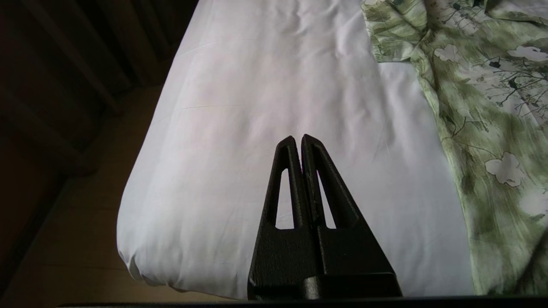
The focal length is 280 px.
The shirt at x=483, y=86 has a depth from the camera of 39.0 centimeters.
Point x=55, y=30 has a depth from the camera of 90.0 centimeters.
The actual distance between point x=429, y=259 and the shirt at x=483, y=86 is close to 28.0 centimeters.
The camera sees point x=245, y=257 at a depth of 26.0 centimeters.
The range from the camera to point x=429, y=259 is 26.3 centimeters.
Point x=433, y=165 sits 31.6 centimeters from the camera.
